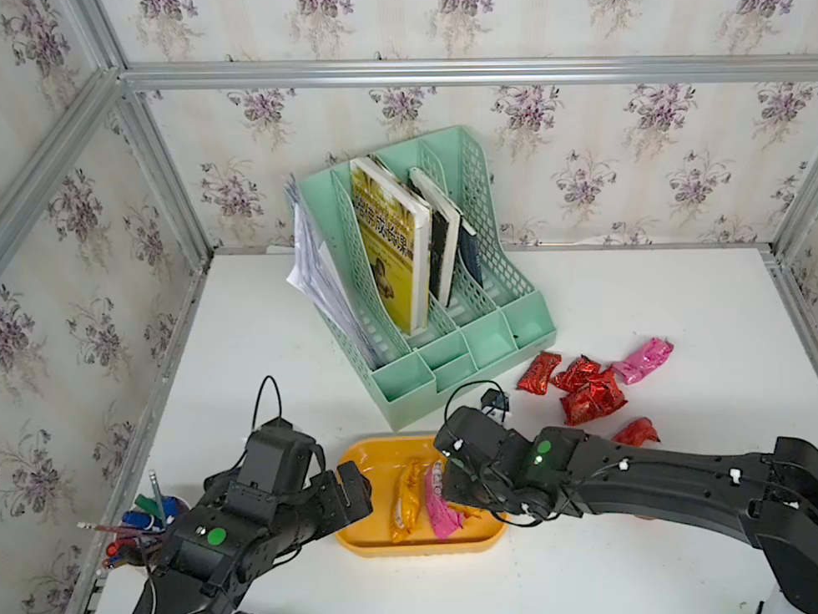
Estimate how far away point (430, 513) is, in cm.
85.7
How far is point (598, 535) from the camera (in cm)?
88.0
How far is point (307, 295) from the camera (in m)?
0.798
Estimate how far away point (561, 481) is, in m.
0.573
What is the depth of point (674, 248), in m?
1.272
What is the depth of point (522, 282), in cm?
108.8
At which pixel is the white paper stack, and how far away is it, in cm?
(310, 271), 79.6 cm
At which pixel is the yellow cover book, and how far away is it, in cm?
(396, 224), 94.6 cm
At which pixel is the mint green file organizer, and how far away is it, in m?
(415, 238), 0.931 m
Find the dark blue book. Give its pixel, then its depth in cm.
(471, 256), 105.8 cm
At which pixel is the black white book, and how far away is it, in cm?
(444, 217), 98.2 cm
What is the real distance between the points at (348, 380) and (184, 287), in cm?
44.0
